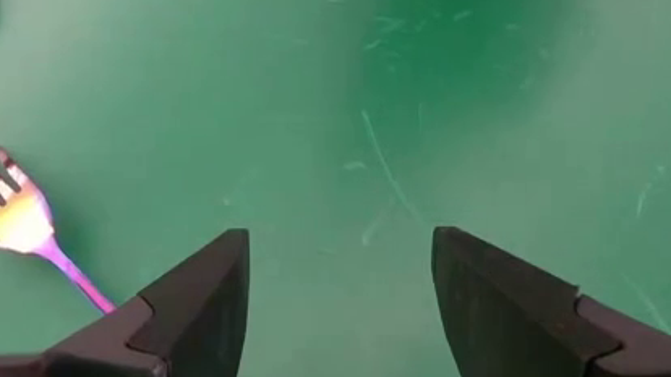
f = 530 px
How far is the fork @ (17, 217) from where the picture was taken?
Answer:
18.2 centimeters
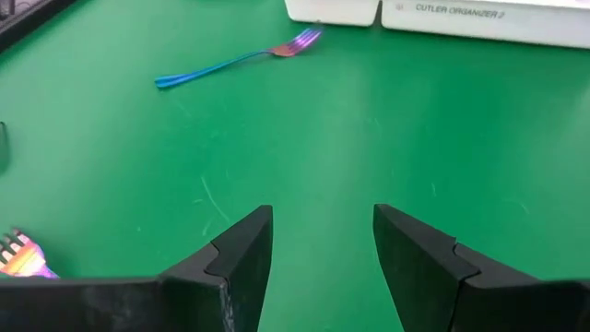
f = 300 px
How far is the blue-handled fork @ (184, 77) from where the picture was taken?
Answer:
34.0 centimeters
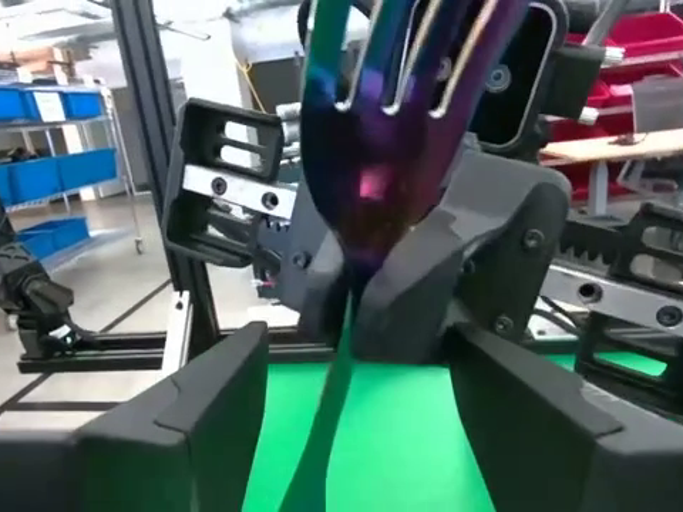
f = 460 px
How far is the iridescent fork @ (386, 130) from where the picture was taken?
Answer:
8.3 centimeters
